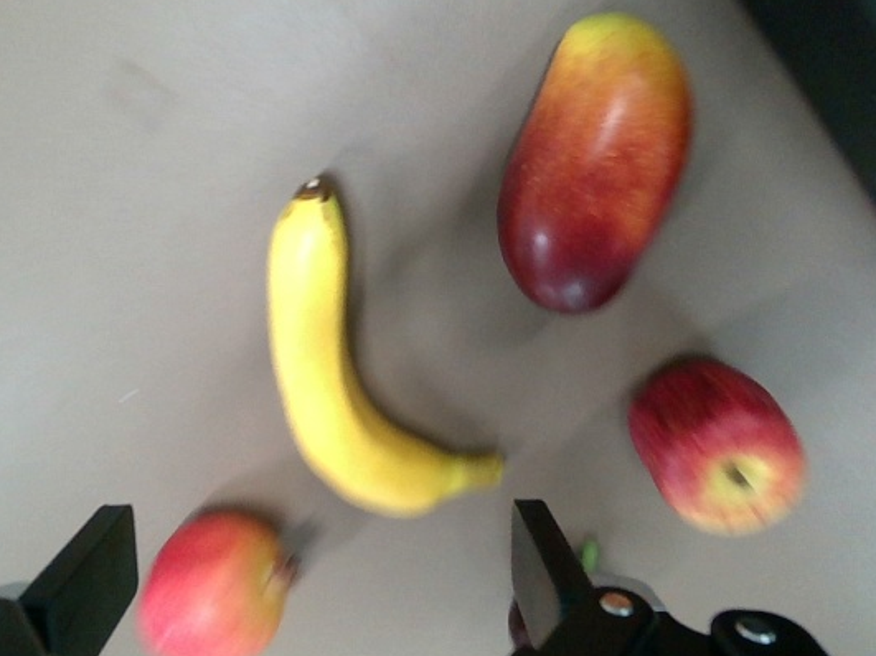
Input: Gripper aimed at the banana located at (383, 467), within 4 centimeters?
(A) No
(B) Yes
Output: A
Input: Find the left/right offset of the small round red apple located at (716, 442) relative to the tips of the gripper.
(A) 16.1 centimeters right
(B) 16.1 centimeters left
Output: A
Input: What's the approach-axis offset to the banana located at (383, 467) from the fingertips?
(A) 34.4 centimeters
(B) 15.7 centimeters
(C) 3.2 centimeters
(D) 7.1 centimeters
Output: B
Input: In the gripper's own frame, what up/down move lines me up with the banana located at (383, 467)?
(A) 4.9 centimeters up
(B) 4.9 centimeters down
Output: B
